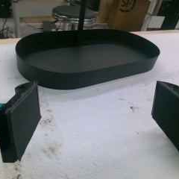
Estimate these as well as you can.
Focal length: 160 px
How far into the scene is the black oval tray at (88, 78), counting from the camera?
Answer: About 0.25 meters
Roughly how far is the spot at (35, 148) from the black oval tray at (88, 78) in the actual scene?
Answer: About 0.13 meters
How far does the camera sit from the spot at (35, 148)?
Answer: About 0.16 meters
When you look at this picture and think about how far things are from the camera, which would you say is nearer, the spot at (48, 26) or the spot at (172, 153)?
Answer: The spot at (172, 153)
